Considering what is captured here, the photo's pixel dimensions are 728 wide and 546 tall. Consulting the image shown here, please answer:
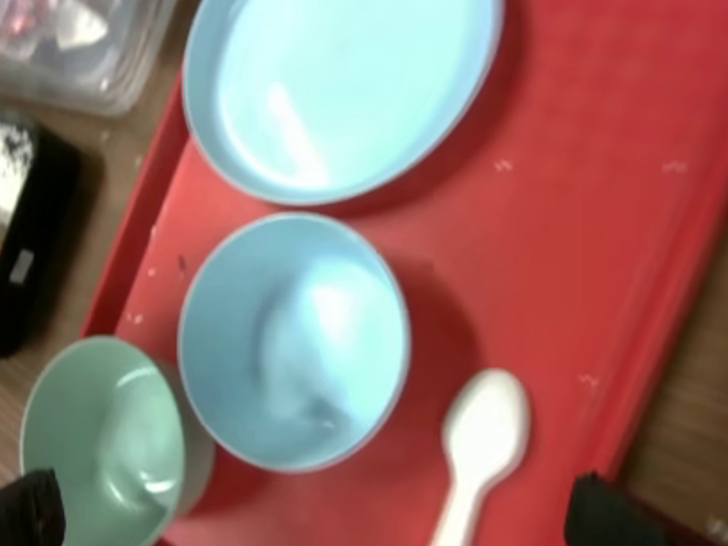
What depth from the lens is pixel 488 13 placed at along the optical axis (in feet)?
0.940

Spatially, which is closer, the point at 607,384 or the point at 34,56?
the point at 607,384

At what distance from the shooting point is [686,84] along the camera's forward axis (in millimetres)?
267

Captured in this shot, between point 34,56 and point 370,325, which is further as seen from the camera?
point 34,56

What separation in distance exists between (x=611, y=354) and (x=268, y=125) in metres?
0.218

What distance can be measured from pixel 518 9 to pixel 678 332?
172 mm

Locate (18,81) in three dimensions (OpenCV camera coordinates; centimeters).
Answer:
(-25.8, -14.4, 41.3)

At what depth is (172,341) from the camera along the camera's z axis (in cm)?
34.2

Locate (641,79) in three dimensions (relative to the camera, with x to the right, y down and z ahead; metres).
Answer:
(0.124, -0.087, 0.273)

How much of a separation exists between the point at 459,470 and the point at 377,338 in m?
0.073

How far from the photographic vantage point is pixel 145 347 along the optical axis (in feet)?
1.145

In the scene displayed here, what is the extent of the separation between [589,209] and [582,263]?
0.025 metres

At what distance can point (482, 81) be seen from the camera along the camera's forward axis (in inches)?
11.28

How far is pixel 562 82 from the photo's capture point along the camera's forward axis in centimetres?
28.5

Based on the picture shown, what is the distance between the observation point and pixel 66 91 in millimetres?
400

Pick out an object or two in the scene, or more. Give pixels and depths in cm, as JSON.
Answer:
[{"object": "spoon", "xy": [473, 468], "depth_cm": 26.7}]

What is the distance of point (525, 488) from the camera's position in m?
0.263

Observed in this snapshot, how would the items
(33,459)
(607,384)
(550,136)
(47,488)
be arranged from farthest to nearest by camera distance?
(33,459)
(550,136)
(607,384)
(47,488)
